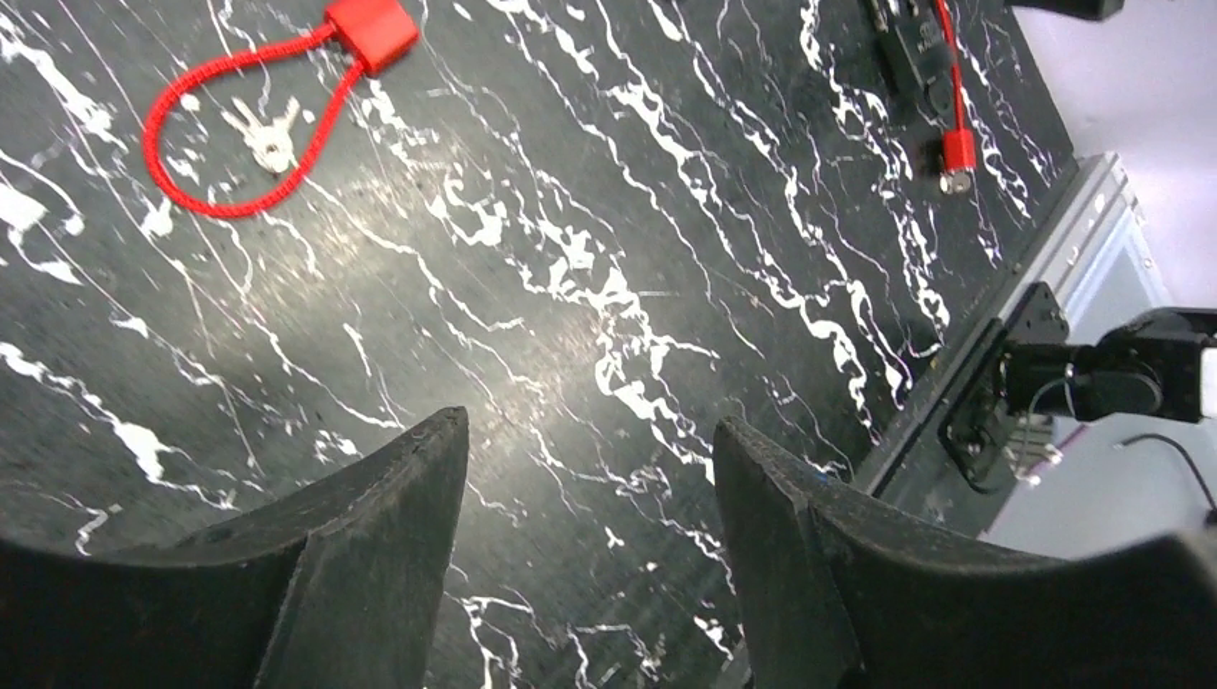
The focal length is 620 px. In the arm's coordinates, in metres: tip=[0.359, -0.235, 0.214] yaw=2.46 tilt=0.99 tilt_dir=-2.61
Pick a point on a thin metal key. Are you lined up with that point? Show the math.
Thin metal key: at (267, 137)
Where the gripper would land if lowered straight down: (415, 392)
Offset right in the image ≈ -0.070 m
Offset up in the image ≈ 0.121 m
Image right, in the arm's axes = (cos(yaw), sin(yaw)) = (cos(2.46), sin(2.46)) = (-0.777, 0.630)
Image up, in the arm's axes = (-sin(yaw), cos(yaw)) = (-0.630, -0.777)
Move = offset right * image right + offset up * image up = -0.070 * (-0.777, 0.630) + 0.121 * (-0.630, -0.777) = (-0.022, -0.138) m
Target = tip + move = (0.359, -0.235) + (-0.022, -0.138) = (0.337, -0.373) m
Length of the move = sqrt((-0.022)^2 + (-0.138)^2) = 0.140 m
Lined up (within 0.02 m)? 0.140 >= 0.02, so no
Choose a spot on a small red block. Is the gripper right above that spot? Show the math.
Small red block: at (378, 29)
Where the gripper would land if lowered straight down: (415, 392)
Offset right in the image ≈ -0.024 m
Offset up in the image ≈ 0.175 m
Image right, in the arm's axes = (cos(yaw), sin(yaw)) = (cos(2.46), sin(2.46)) = (-0.777, 0.630)
Image up, in the arm's axes = (-sin(yaw), cos(yaw)) = (-0.630, -0.777)
Move = offset right * image right + offset up * image up = -0.024 * (-0.777, 0.630) + 0.175 * (-0.630, -0.777) = (-0.092, -0.151) m
Target = tip + move = (0.359, -0.235) + (-0.092, -0.151) = (0.267, -0.386) m
Length of the move = sqrt((-0.092)^2 + (-0.151)^2) = 0.177 m
Lined up (within 0.02 m)? 0.177 >= 0.02, so no
